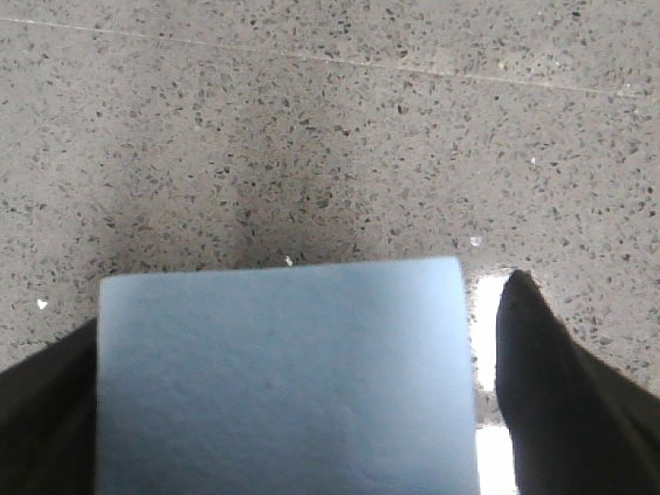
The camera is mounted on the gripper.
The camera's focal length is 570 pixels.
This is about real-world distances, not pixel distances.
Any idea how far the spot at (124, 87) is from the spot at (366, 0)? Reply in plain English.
About 4.0 inches, straight-line.

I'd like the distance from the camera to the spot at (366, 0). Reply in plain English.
I'd say 8.7 inches.

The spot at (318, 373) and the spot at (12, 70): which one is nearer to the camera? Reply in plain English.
The nearer one is the spot at (318, 373).

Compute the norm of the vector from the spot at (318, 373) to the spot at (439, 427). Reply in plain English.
Approximately 0.8 inches.

